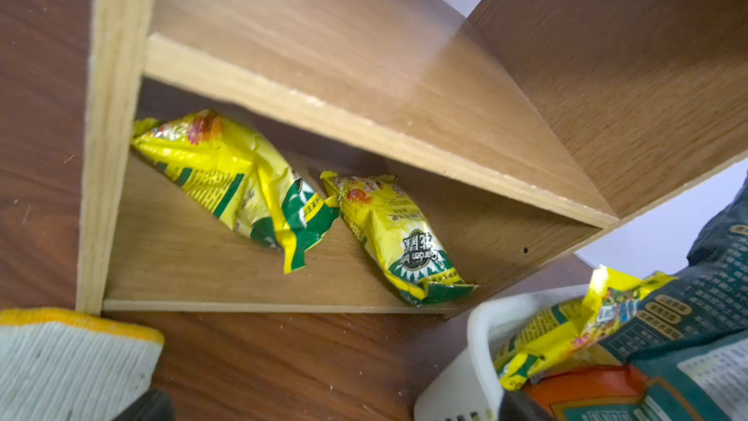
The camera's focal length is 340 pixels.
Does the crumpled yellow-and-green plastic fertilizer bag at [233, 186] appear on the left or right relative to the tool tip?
left
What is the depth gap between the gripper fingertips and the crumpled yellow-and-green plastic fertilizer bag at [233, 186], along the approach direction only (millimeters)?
151 mm
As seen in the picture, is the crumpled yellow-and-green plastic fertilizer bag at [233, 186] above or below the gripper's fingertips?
above
